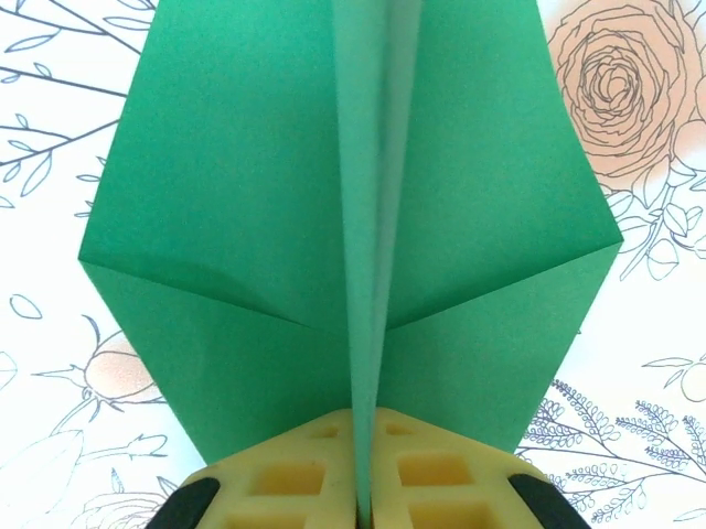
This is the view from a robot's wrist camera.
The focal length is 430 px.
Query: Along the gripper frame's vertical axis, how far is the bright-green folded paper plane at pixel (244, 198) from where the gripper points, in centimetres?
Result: Move 4.9 centimetres up.
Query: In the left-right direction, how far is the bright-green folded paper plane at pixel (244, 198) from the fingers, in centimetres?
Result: Close to 2.2 centimetres to the left.
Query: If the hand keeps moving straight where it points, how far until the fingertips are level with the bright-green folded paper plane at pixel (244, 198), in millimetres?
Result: About 9 millimetres along the axis.
